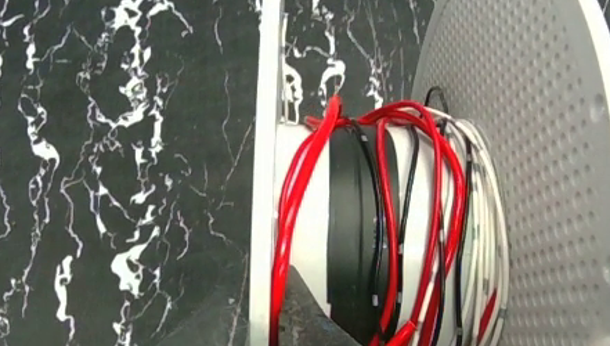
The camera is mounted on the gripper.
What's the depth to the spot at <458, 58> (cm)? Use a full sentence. The image puts the spot at <458, 58> at a depth of 19.1 centimetres.
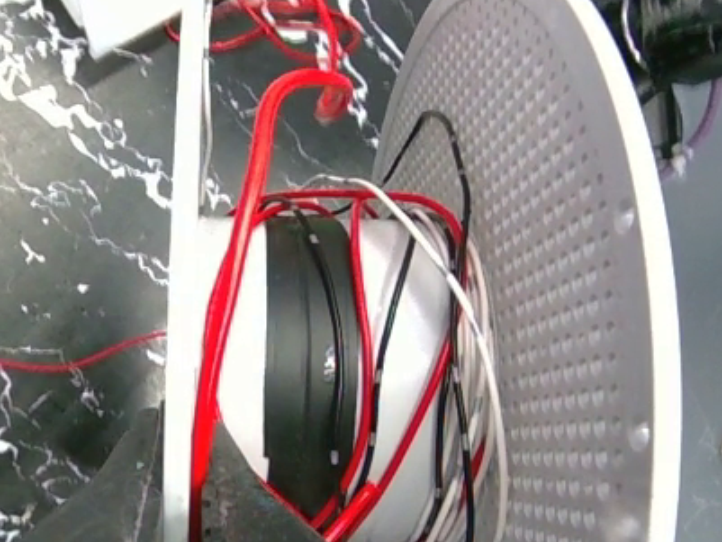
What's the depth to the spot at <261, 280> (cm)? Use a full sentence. The image puts the spot at <261, 280> at a depth of 16.2 centimetres.
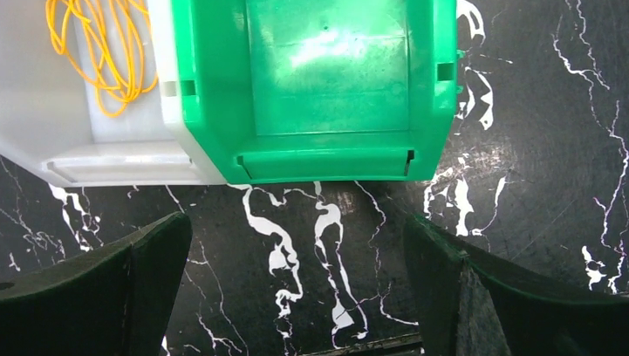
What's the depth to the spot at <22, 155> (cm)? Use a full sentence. The image puts the spot at <22, 155> at a depth of 21.4 centimetres.
